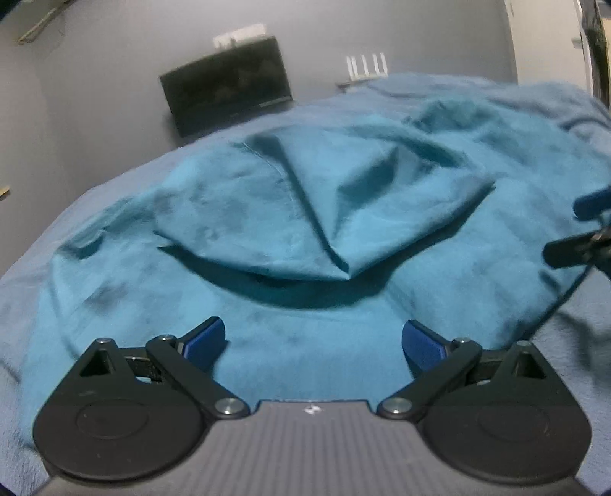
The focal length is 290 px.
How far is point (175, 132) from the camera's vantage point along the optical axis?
1658mm

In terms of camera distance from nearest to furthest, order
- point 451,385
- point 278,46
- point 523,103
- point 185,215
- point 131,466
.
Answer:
1. point 131,466
2. point 451,385
3. point 185,215
4. point 523,103
5. point 278,46

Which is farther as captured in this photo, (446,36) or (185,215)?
(446,36)

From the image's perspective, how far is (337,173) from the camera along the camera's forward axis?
22.3 cm

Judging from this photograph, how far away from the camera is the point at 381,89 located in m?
0.85

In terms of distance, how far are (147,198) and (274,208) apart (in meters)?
0.14

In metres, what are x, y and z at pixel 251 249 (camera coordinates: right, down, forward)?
(-0.045, -0.004, 0.206)

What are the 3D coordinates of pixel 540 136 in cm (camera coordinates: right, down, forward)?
(27.9, -14.6, 23.9)

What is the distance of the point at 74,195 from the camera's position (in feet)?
5.36

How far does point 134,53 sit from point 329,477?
2.26 meters

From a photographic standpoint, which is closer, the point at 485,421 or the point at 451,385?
the point at 485,421

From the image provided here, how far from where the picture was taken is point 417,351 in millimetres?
117

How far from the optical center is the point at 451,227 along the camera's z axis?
199 millimetres

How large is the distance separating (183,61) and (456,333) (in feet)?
6.81

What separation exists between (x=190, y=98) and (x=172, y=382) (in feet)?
5.97

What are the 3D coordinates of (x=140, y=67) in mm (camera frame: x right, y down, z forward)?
(-1173, -1291, 1360)

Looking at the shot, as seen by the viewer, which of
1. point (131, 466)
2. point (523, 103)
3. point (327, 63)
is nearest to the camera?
point (131, 466)

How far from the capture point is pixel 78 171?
5.231 feet

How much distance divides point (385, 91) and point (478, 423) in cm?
98.4

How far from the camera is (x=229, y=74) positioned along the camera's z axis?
140.5cm

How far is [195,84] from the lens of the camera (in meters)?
1.39

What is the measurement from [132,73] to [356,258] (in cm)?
214.4

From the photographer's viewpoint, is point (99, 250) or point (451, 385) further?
point (99, 250)
